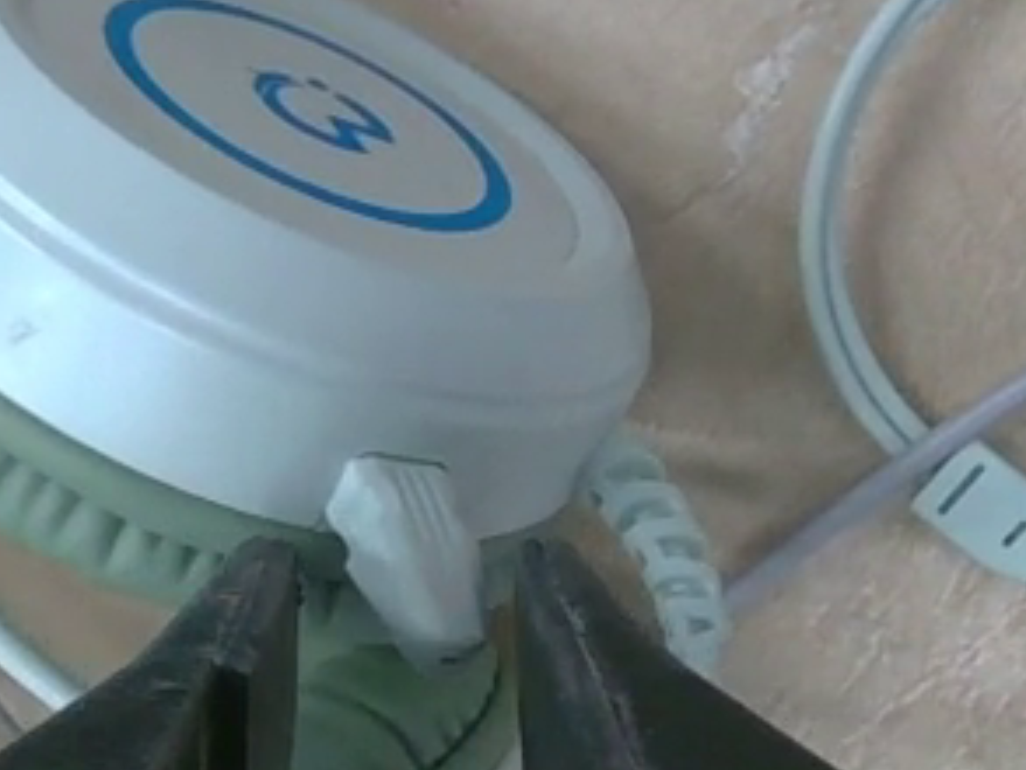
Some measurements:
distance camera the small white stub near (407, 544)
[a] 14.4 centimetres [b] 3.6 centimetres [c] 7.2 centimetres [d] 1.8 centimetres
a
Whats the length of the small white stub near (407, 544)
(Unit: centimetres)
2.1 centimetres
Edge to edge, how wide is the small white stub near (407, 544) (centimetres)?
1.2 centimetres
